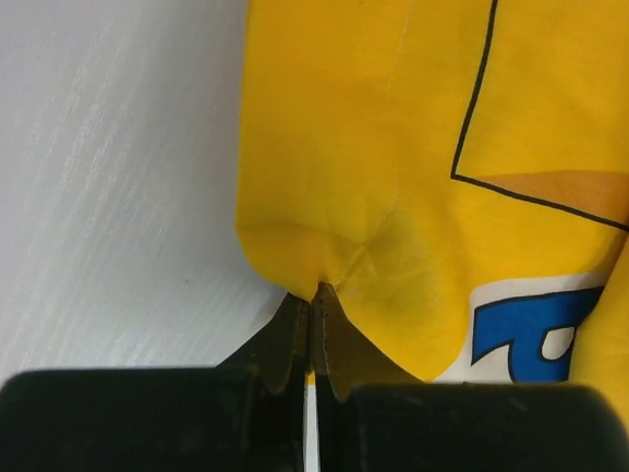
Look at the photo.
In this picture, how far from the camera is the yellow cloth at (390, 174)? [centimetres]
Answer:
About 13.3 cm from the camera.
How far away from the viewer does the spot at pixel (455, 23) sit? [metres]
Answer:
0.118 m or so.
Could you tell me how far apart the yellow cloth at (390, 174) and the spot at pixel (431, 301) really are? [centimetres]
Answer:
Just about 4.7 cm.
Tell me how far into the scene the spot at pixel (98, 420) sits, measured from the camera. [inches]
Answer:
Depth: 1.2 in.
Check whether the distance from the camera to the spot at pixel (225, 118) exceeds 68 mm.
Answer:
Yep.
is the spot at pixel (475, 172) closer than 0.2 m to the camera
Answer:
Yep.
